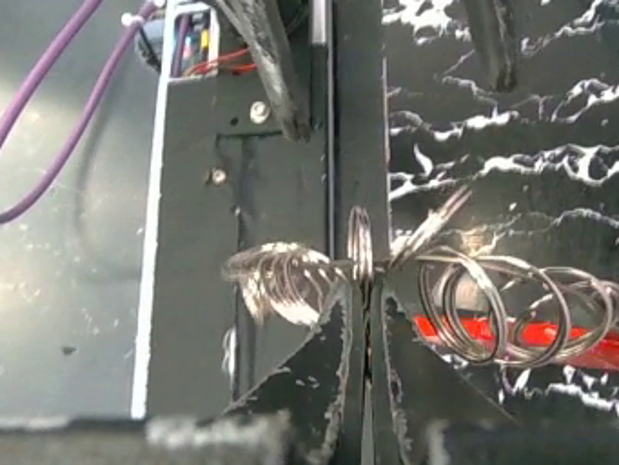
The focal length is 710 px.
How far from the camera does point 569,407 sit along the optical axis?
412 mm

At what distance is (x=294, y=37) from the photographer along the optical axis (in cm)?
51.6

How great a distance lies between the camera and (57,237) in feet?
1.722

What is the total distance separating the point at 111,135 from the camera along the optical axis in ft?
1.771

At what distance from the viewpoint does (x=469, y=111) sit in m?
0.481

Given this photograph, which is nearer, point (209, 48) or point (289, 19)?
point (289, 19)

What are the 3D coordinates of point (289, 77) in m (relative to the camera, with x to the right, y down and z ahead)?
(-0.004, -0.032, 0.145)

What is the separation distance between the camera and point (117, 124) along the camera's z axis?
542mm

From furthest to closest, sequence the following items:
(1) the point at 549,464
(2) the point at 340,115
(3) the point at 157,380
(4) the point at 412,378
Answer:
(2) the point at 340,115, (3) the point at 157,380, (4) the point at 412,378, (1) the point at 549,464

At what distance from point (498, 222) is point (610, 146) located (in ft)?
0.298

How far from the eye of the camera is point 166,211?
19.98 inches

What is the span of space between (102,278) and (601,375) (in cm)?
33.4

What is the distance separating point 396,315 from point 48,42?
21.13 inches

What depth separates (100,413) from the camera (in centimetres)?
47.9

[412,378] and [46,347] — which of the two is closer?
[412,378]

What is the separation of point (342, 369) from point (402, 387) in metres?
0.012

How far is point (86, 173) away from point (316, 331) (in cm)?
45.5

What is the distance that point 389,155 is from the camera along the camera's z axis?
0.486 meters

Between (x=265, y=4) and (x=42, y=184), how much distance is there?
42.0 centimetres

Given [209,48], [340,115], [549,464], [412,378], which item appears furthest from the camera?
[209,48]

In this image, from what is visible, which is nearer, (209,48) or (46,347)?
(46,347)

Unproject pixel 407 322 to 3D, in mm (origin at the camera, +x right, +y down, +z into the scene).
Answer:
(16, 15, 117)

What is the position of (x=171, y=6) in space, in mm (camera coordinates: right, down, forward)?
(-108, -178, 564)
